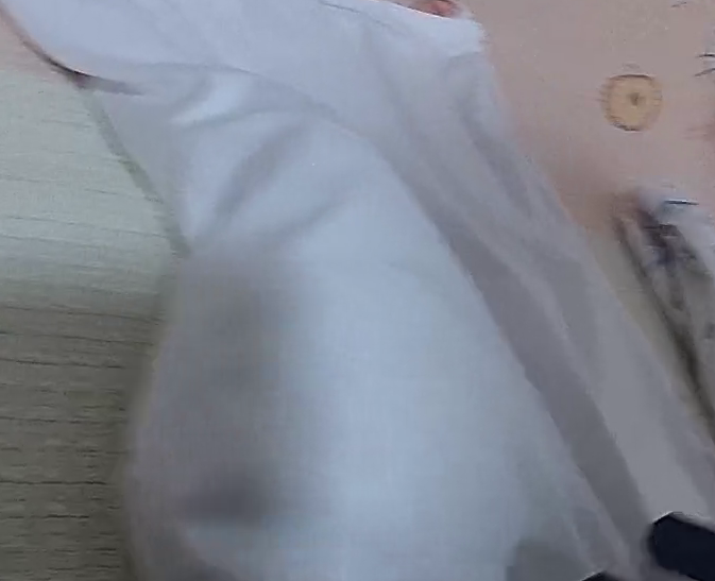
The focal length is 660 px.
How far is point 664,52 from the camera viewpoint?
0.58m

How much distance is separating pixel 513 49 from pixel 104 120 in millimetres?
401

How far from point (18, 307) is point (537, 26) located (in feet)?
1.65

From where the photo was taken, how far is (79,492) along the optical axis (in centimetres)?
13.6

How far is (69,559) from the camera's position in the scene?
0.410 feet

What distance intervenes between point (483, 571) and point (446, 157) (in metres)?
0.26

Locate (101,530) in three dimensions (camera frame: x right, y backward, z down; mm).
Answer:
(-58, -134, 54)

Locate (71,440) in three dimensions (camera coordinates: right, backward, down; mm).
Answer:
(-68, -143, 34)

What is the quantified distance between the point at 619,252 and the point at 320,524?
43.7 cm

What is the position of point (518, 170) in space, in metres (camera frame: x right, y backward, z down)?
(0.103, -0.404, -0.079)

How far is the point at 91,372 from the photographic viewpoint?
15.7 centimetres

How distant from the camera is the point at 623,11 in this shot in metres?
0.54

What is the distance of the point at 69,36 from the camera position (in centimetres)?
22.8

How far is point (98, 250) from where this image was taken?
18.1 cm

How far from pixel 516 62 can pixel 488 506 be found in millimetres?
462

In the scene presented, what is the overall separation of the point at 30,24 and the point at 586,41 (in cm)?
48.3

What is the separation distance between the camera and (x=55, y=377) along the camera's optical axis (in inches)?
5.88

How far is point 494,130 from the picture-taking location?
41.6 cm
